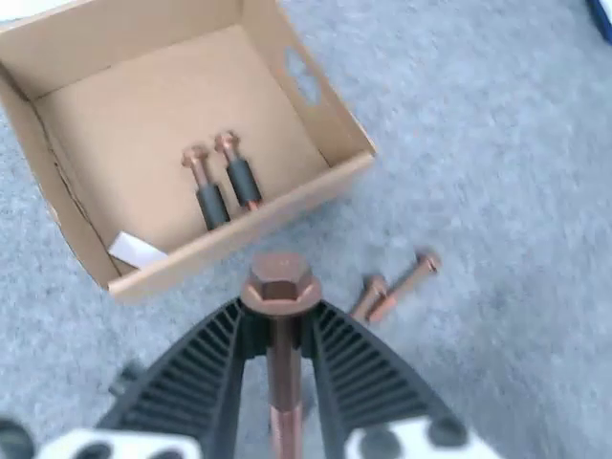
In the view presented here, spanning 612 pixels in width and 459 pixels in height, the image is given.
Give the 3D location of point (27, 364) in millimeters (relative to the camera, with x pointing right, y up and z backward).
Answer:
(-182, -89, -283)

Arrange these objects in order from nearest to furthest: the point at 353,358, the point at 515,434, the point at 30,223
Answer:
1. the point at 353,358
2. the point at 30,223
3. the point at 515,434

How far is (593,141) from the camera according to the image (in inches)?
16.36

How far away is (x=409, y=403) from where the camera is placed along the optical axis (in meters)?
0.08

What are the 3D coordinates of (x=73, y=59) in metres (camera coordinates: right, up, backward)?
(-0.170, 0.124, -0.317)

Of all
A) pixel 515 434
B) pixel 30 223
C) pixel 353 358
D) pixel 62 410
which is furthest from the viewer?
pixel 515 434

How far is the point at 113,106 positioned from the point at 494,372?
36.2 centimetres

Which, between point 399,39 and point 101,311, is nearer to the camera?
point 101,311

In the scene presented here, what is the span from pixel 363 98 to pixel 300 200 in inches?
5.74

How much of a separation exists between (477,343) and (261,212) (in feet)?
0.67

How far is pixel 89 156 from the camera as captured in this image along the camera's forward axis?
1.063ft

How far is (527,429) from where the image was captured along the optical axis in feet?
1.08

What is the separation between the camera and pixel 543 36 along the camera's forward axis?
1.446 ft

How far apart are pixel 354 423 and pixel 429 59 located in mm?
395

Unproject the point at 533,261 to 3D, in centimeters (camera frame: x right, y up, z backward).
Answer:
(19.4, -2.7, -36.9)

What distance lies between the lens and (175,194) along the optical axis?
328 mm

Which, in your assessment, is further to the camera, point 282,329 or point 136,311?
point 136,311

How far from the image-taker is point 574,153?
1.336 ft

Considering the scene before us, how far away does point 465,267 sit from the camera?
0.36 metres

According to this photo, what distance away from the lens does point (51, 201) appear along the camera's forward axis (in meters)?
0.26

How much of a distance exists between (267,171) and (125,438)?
286 millimetres

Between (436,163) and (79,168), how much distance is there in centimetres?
28.7

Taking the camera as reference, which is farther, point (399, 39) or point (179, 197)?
point (399, 39)
